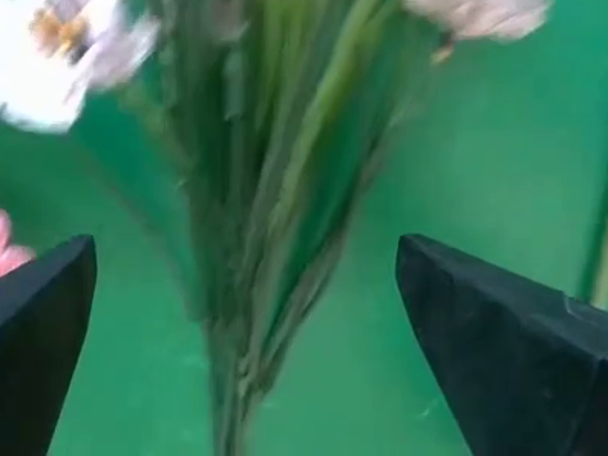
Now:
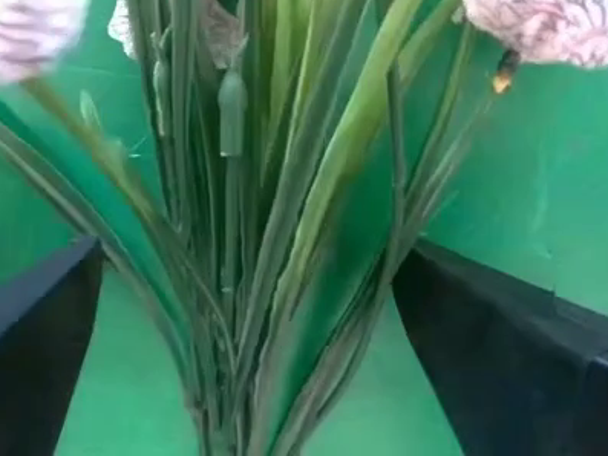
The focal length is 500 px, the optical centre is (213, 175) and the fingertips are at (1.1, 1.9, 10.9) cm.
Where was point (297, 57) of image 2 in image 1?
[285, 35]
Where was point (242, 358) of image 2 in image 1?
[244, 273]
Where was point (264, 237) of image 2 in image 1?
[260, 179]
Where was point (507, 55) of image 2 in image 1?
[445, 33]
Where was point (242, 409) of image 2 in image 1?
[244, 313]
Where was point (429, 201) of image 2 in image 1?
[388, 142]
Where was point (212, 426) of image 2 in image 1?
[217, 328]
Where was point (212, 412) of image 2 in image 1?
[219, 316]
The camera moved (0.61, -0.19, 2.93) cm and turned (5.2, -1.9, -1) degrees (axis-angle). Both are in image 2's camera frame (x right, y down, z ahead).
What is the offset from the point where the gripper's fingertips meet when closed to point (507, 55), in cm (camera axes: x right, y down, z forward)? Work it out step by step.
In image 1: (445, 33)
Lens distortion: small
Corrected for the turn = (445, 33) rotated by (-5.2, 1.9, 1) degrees = (462, 83)
Parallax in x = 462 − 507 = -45 px
Pixels from centre = 462 − 213 = 249 px
Depth = (focal length × move right − pixels from centre × move ahead) / parallax = (500 × 0.61 − 249 × 2.93) / (-45) = (305 − 729.57) / (-45) = -424.57 / (-45) = 9.4 cm
Right of the camera = (x − centre x) × depth / focal length = (507 − 213) × 9.4 / 500 = 5.5 cm
Down from the camera = (y − centre y) × depth / focal length = (55 − 175) × 9.4 / 500 = -2.3 cm
From the fingertips = (right, down, depth) − fingertips = (5.5, -2.3, 9.4) − (1.1, 1.9, 10.9) = (4.4, -4.2, -1.5) cm
Between the fingers? no
